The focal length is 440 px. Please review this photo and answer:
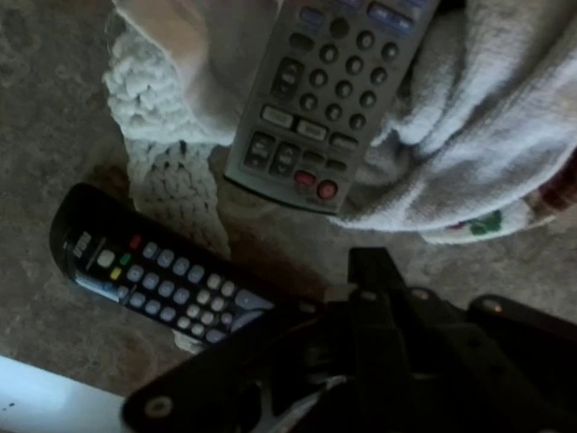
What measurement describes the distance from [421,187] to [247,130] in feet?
0.267

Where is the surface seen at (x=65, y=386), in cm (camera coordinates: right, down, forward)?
(-17.7, 13.5, 35.0)

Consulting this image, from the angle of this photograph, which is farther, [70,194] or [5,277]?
[5,277]

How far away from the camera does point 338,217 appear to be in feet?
0.644

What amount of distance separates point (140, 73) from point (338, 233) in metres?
0.132

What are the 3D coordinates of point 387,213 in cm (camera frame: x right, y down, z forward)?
(4.4, -0.1, 19.3)

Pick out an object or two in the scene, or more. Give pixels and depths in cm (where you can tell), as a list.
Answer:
- grey remote [320, 107]: 15.3 cm
- window sill [12, 385]
- towel [505, 120]: 16.1 cm

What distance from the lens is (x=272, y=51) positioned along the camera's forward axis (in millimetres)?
149

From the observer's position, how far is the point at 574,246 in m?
0.254

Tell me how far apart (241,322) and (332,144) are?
0.389 feet

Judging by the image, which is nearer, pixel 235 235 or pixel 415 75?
pixel 415 75

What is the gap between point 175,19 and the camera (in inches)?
6.11

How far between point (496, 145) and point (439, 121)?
0.024 m

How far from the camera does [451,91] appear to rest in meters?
0.162

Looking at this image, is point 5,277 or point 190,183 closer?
point 190,183

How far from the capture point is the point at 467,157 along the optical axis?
0.584 ft

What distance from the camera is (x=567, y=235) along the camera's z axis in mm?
251

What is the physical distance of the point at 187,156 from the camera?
0.218 metres
